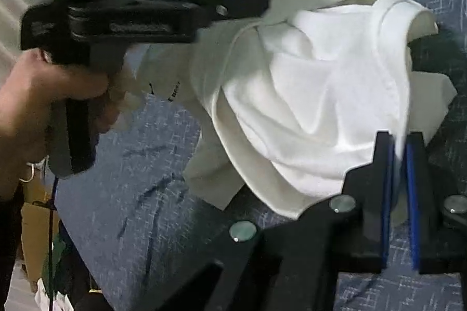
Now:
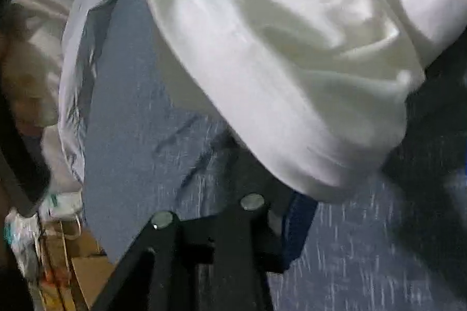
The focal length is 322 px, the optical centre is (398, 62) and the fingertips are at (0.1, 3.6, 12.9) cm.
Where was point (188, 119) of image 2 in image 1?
[157, 145]
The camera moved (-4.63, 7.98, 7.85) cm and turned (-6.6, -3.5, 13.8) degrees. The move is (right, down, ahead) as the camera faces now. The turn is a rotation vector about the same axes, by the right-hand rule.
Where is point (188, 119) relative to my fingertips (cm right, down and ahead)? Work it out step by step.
Same point in image 1: (157, 145)
Lens distortion: too large to triangulate
Estimated depth: about 27.8 cm
Right of the camera: about -21.8 cm
Down from the camera: about 5.9 cm
Offset = (right, down, depth) - fingertips = (-21.8, 5.9, 27.8) - (0.1, 3.6, 12.9) = (-21.9, 2.3, 14.9) cm
Would closing now pinch that exact spot? no
